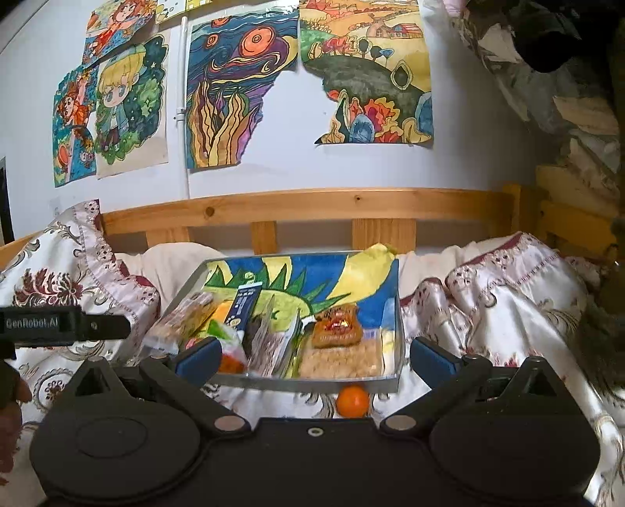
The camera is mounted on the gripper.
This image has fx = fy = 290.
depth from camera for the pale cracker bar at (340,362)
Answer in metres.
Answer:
0.320 metres
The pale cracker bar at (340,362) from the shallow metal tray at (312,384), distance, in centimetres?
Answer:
4.2 centimetres
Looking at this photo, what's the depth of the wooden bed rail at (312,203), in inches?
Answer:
20.3 inches
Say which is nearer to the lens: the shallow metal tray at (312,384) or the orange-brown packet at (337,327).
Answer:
The shallow metal tray
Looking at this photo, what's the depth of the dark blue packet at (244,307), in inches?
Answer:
17.1 inches
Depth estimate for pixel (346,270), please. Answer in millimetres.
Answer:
489 millimetres
